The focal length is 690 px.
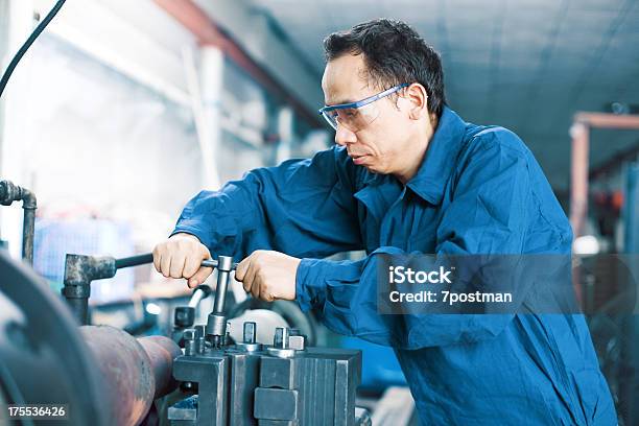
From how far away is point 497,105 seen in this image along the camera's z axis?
8.07 metres

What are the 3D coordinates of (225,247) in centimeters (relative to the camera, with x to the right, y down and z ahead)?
(-18, 7, 136)

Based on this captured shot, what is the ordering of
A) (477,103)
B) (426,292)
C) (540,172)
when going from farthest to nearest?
(477,103) → (540,172) → (426,292)

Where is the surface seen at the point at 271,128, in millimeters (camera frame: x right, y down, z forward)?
(-442, -783, 6473)

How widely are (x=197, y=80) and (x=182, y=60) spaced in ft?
0.59

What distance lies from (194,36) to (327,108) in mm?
3435

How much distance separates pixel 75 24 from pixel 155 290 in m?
1.38

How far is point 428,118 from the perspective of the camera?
1.28m

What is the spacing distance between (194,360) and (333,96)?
56 centimetres

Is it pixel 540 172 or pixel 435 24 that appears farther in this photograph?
pixel 435 24

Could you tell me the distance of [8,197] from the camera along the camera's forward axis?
104 centimetres

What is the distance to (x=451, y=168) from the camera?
47.4 inches

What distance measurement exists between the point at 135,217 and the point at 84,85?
0.72 metres

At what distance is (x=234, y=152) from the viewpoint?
551cm

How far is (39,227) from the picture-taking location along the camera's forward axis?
9.48 feet

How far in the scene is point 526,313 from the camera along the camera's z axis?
1.12m

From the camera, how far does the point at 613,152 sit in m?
10.7

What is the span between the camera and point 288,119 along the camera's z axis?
6586 millimetres

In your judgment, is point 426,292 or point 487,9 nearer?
point 426,292

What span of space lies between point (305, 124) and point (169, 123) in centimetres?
333

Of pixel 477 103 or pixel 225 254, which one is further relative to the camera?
pixel 477 103

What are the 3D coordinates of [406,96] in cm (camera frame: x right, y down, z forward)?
(16, -21, 124)

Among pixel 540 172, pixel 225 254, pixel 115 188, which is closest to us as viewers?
pixel 540 172
